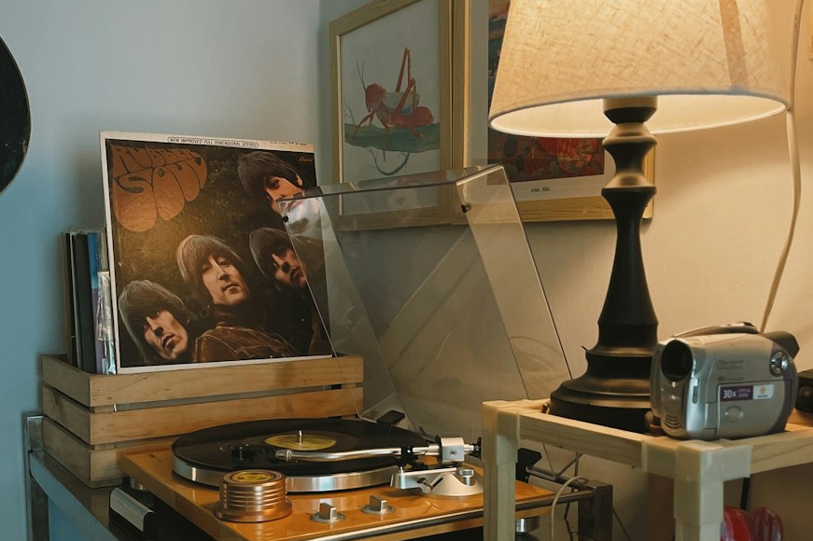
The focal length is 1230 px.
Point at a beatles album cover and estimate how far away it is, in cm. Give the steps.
Pixel: (204, 249)
Opposite edges: (173, 137), (240, 359)
Size in the image = sqrt((240 - 173)^2 + (359 - 137)^2) = 232 px
Real size: about 33.5 cm
Depth = focal length * real size / size in the image = 1230 * 33.5 / 232 = 177.6 cm
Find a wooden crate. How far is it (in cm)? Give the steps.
Pixel: (181, 406)
Opposite edges: (42, 426), (360, 379)
Size in the image = sqrt((360 - 42)^2 + (426 - 379)^2) = 321 px
Real size: about 44.2 cm
Depth = focal length * real size / size in the image = 1230 * 44.2 / 321 = 169.4 cm
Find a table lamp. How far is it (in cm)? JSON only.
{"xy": [634, 53], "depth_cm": 107.7}
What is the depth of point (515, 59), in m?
1.171
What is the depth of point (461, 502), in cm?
133.8
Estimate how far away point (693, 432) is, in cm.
103.4
